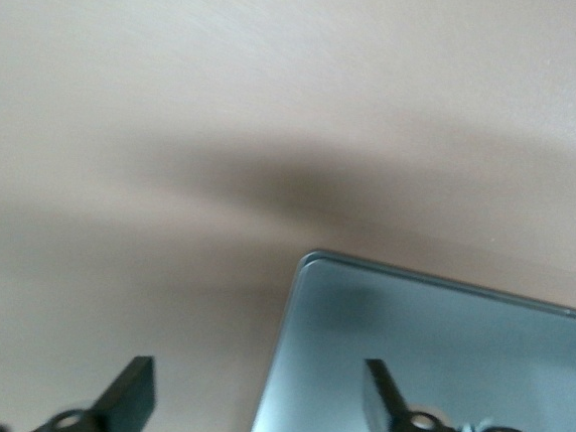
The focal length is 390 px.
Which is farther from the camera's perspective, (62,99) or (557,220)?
(557,220)

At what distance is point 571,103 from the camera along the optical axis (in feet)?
0.698

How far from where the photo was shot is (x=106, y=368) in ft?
0.822

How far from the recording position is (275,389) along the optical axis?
255mm

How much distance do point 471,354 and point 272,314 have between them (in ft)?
0.436

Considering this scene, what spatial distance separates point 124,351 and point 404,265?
7.31 inches

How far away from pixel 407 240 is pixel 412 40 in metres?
0.109

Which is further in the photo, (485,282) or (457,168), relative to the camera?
(485,282)

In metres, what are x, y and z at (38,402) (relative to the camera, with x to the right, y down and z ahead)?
(-0.167, 0.125, 0.256)

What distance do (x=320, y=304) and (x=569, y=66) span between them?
18.7cm

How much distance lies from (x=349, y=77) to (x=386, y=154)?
0.046 m

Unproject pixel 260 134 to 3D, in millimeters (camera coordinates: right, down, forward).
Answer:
(-15, -44, 211)

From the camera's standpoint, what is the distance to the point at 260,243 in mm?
229

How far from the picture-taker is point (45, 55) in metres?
0.194

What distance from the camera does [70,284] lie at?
232mm

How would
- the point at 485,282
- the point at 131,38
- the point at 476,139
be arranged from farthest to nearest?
the point at 485,282 > the point at 476,139 > the point at 131,38

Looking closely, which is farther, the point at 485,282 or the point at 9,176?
the point at 485,282

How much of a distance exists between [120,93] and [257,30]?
0.253 feet

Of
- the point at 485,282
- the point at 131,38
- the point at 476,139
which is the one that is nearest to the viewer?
the point at 131,38

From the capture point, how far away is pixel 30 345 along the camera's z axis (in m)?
0.243

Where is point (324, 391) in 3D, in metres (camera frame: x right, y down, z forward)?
(0.024, 0.116, 0.256)

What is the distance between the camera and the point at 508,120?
21.4 centimetres

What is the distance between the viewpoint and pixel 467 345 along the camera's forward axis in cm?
25.0
